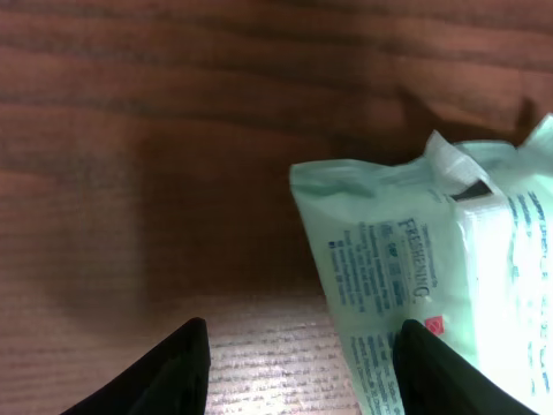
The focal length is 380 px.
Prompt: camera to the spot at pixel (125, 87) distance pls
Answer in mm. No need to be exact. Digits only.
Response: 108

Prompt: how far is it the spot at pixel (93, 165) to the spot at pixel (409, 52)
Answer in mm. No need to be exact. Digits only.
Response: 99

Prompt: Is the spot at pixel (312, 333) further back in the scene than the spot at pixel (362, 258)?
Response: yes

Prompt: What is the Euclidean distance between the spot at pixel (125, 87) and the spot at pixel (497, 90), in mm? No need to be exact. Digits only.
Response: 114

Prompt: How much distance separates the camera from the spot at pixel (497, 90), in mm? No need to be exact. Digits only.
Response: 115

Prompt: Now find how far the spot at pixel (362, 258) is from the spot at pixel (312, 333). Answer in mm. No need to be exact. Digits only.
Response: 38

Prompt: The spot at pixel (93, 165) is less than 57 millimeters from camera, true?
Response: no

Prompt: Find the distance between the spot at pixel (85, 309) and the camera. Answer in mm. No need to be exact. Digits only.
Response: 113

